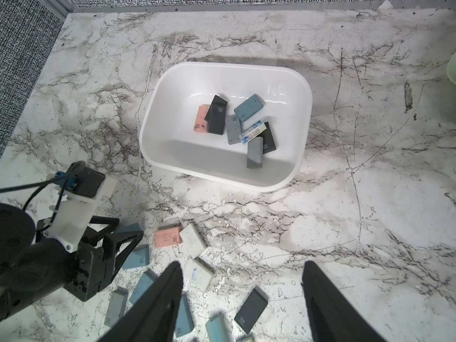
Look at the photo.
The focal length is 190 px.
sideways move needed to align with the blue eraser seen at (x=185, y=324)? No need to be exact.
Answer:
left 0.08 meters
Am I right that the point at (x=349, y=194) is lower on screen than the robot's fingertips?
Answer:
no
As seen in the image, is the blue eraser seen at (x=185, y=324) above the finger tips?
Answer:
no
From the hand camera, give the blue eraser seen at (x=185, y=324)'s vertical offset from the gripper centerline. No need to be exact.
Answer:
down 0.22 meters
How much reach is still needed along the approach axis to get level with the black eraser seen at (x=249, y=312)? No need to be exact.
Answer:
roughly 0.09 meters
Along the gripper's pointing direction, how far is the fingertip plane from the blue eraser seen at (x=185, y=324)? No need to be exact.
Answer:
roughly 0.09 meters
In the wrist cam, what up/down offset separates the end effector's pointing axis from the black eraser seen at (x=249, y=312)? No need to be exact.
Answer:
down 0.20 meters
